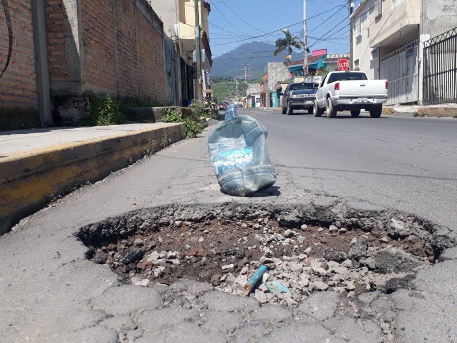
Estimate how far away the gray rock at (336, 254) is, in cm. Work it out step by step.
Endpoints: (323, 253), (347, 257)
True span ≈ 14.6 cm
Span in the image = √((347 - 323)² + (257 - 253)²) = 24 px
Focal length ≈ 410 px
Depth = focal length × true span / span in the image = 410 × 14.6 / 24 = 249.4 cm
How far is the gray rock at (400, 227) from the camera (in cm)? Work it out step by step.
Endpoints: (387, 229), (410, 229)
True span ≈ 15.9 cm
Span in the image = 410 - 387 = 23 px
Depth = focal length × true span / span in the image = 410 × 15.9 / 23 = 283.4 cm
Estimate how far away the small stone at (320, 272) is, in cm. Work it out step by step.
Endpoints: (313, 271), (326, 271)
True span ≈ 7.5 cm
Span in the image = 326 - 313 = 13 px
Depth = focal length × true span / span in the image = 410 × 7.5 / 13 = 236.5 cm
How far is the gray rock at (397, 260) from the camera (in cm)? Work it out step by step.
Endpoints: (374, 263), (420, 261)
True span ≈ 26.3 cm
Span in the image = √((420 - 374)² + (263 - 261)²) = 46 px
Depth = focal length × true span / span in the image = 410 × 26.3 / 46 = 234.4 cm
